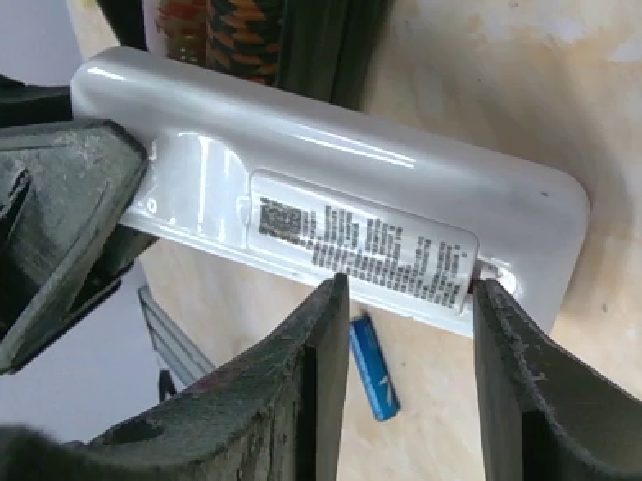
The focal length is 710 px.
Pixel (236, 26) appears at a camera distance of 21 centimetres.
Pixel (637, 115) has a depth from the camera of 14 centimetres.
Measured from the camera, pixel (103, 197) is 18 centimetres away.
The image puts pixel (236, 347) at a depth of 51 centimetres.
